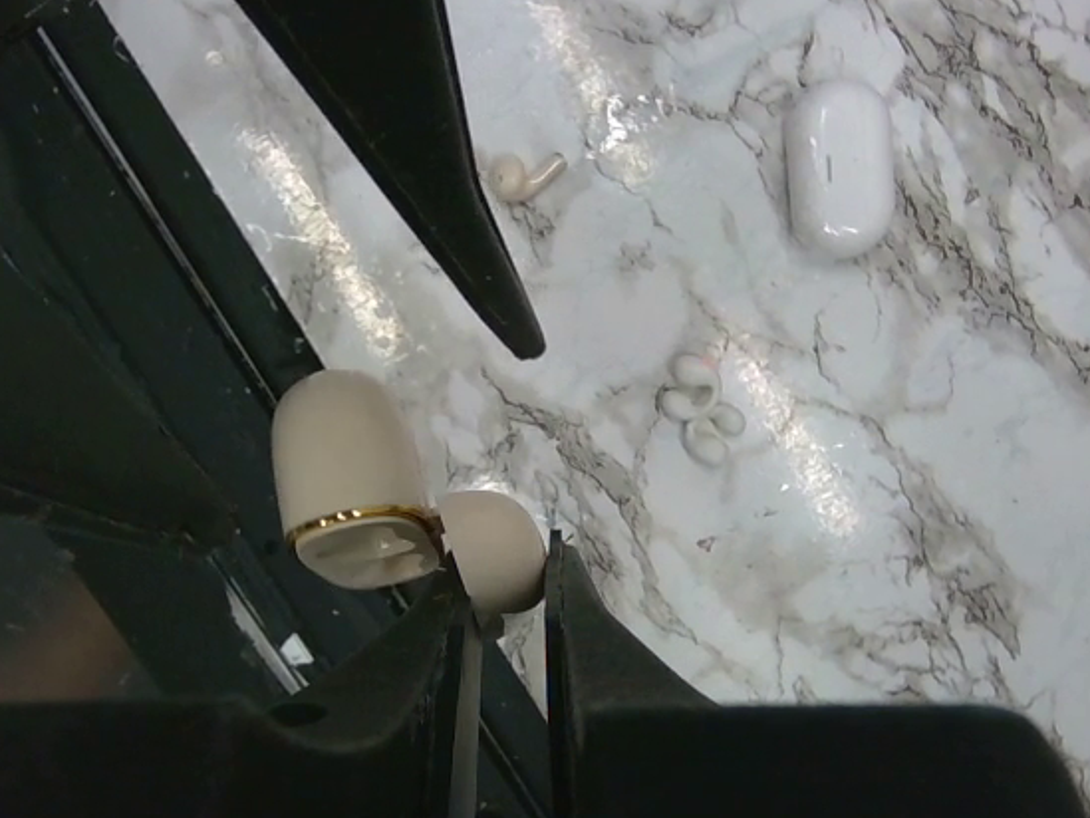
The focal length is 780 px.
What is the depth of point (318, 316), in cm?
34.3
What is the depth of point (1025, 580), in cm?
35.1
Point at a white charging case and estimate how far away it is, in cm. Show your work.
Position in the image: (836, 132)
Edges: (833, 80), (846, 256)
Size in pixels = √((846 − 833)² + (256 − 80)²) = 176 px
Real size ≈ 6.7 cm
Distance from the camera = focal length × real size / size in pixels = 780 × 6.7 / 176 = 29.7 cm
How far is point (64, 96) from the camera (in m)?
0.33
